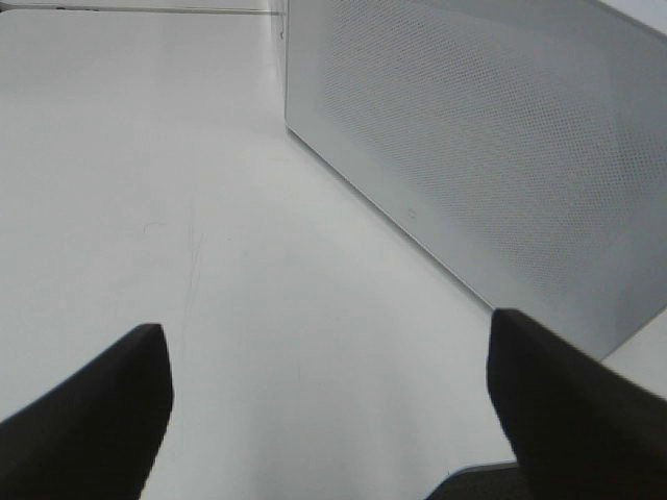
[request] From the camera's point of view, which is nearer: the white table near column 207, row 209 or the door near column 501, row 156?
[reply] The door sits closer.
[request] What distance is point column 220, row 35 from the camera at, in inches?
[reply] Close to 25.9in.
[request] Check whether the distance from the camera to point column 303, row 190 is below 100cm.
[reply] Yes.
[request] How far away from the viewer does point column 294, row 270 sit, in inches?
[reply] Around 17.0in.
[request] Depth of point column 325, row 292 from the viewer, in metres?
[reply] The depth is 0.421m.
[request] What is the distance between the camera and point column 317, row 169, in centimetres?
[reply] Estimated at 51.5cm.
